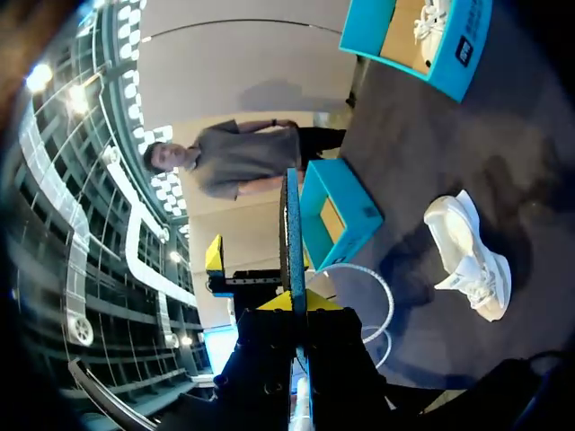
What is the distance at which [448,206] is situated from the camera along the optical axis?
25.5 cm

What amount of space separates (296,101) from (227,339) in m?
2.268

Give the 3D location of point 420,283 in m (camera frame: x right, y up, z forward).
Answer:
(0.334, -0.175, 0.432)

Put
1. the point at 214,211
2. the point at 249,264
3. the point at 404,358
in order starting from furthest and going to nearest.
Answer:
the point at 214,211
the point at 249,264
the point at 404,358

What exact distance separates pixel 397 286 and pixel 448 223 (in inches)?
12.00

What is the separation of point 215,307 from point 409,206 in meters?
2.061

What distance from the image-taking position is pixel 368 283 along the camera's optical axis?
67.4cm

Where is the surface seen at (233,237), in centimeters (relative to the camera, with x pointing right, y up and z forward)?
(-82.2, -20.6, 220.7)

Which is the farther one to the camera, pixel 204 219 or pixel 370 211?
pixel 204 219

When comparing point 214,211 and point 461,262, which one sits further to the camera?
point 214,211

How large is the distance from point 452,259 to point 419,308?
26.3 cm

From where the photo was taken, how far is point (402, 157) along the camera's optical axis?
0.427m

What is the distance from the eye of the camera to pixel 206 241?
210.6cm

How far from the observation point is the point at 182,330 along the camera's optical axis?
440.8 cm

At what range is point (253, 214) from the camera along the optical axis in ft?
7.959

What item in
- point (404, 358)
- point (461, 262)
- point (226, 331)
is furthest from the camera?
point (226, 331)

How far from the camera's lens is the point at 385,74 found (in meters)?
0.377

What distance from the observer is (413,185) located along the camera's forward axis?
1.367 feet

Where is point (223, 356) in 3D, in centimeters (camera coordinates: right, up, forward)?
(-73.9, -129.6, 135.9)

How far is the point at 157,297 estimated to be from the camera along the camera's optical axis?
3.852 meters

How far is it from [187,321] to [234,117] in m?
6.333

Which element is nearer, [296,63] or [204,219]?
[296,63]

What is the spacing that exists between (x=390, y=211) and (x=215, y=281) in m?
0.490
